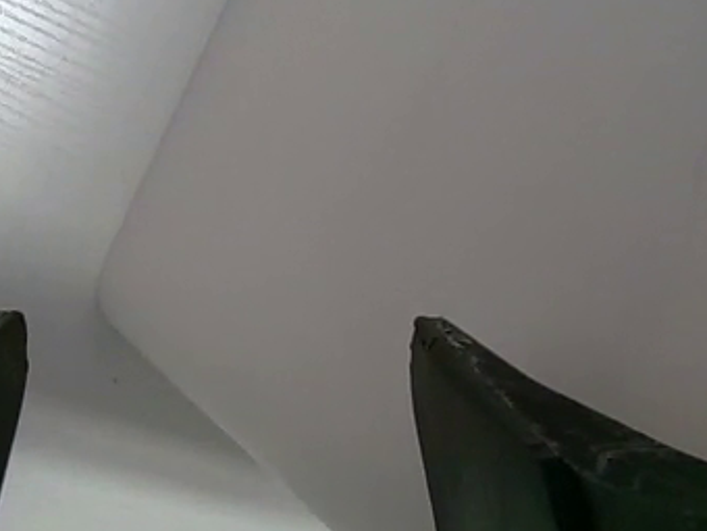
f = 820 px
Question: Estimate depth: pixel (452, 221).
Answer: I'd estimate 184 mm.

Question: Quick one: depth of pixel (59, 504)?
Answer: The camera is 337 mm from pixel (59, 504).

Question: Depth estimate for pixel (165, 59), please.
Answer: About 322 mm.

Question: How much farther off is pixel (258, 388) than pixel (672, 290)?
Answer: That's about 80 mm.

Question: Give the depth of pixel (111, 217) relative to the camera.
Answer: About 324 mm.

